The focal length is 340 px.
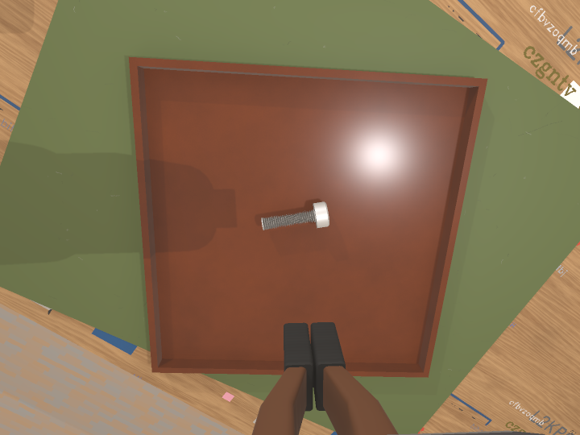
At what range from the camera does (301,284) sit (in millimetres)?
342

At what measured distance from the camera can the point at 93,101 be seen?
290 millimetres

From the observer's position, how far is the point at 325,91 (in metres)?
0.291

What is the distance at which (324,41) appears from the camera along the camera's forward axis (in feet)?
0.929

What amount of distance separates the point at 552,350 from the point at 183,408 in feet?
4.950

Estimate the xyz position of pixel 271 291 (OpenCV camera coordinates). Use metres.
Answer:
(-0.019, 0.074, 0.343)

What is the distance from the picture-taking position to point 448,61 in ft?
0.954

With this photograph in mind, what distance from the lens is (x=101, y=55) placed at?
28.1 cm

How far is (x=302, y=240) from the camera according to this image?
0.329 meters

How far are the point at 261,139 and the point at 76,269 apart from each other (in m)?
0.219

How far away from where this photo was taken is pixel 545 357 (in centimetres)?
38.2

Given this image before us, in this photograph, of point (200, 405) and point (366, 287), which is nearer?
point (366, 287)

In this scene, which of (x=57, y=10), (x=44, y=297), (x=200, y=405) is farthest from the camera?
(x=200, y=405)

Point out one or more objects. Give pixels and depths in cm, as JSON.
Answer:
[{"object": "bolt", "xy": [294, 218], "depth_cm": 30.7}, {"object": "tray", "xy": [286, 163], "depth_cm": 30.7}]

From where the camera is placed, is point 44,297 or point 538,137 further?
point 44,297

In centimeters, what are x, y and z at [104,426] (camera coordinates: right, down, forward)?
(-81.5, 91.8, 150.4)

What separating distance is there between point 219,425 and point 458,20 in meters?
1.712

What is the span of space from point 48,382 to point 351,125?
68.07 inches
